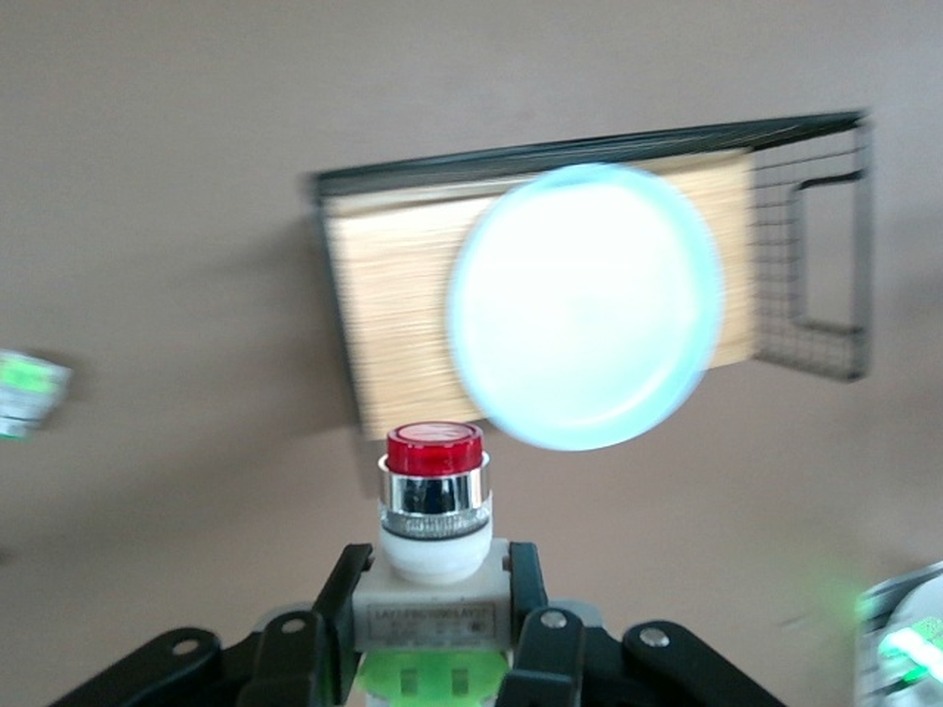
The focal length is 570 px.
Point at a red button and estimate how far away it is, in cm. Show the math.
Pixel: (420, 448)
Edge pixels: (388, 449), (481, 449)
Size in pixels = 481 - 388 = 93 px
Actual size: about 2.2 cm
Distance from the camera = focal length * actual size / size in pixels = 570 * 2.2 / 93 = 13.5 cm
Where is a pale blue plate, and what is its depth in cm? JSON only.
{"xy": [587, 286], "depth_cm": 38.4}
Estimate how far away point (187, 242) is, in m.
0.460
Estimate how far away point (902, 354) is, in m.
0.677
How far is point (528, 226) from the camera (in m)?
0.364
